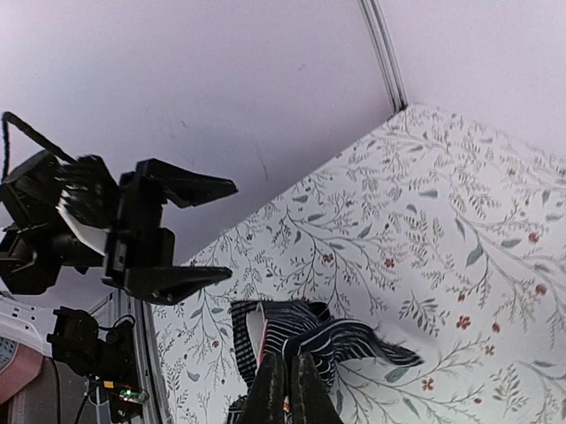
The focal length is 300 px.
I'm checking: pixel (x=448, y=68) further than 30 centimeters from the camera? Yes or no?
yes
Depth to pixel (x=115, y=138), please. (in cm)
Estimated at 45.2 centimeters.
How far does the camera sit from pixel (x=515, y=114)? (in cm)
Estimated at 38.7 centimeters.
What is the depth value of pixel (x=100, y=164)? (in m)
Looks like 0.181 meters.
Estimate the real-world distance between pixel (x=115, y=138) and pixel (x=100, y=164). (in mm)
Approximately 330 millimeters.
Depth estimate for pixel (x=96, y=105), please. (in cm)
Depth: 41.2 centimeters.
